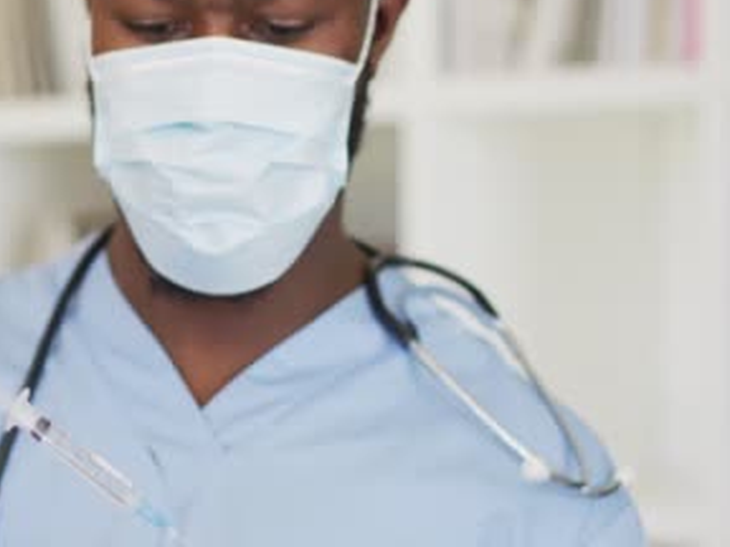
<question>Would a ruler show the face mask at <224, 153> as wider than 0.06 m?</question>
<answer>Yep</answer>
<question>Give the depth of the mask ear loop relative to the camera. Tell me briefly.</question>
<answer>1.42 m, roughly.</answer>
